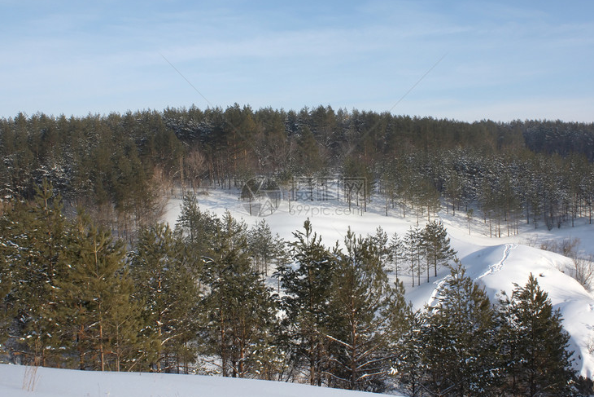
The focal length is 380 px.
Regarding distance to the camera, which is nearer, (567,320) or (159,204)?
(567,320)

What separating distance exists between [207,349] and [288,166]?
1662 inches

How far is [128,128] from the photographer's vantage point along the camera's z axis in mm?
67830

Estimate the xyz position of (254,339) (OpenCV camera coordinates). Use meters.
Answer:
(-1.55, 5.14, 13.86)

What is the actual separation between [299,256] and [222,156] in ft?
175

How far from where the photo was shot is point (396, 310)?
13315mm

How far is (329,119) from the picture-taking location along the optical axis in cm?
7898

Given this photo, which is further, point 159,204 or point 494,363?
point 159,204

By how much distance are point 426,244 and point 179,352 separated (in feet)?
105

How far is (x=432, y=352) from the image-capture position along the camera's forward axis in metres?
14.3

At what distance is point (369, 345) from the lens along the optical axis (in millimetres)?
13296

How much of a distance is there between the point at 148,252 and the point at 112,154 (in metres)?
43.0

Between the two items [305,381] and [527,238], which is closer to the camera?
[305,381]

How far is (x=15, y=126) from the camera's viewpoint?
68509 millimetres

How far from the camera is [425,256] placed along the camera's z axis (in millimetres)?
44438

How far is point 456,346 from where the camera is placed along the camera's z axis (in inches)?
555

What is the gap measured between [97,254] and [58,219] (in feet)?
12.7

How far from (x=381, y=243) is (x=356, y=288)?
2493 centimetres

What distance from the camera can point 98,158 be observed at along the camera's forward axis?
47.2 m

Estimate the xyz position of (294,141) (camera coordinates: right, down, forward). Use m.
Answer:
(-0.32, -10.53, 69.93)

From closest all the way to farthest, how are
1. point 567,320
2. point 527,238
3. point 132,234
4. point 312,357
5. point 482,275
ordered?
point 312,357 → point 567,320 → point 482,275 → point 132,234 → point 527,238

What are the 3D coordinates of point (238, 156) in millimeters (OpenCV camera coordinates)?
(-9769, -6911, 63170)

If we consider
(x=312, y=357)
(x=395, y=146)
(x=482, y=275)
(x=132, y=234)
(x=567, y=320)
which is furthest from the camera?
(x=395, y=146)
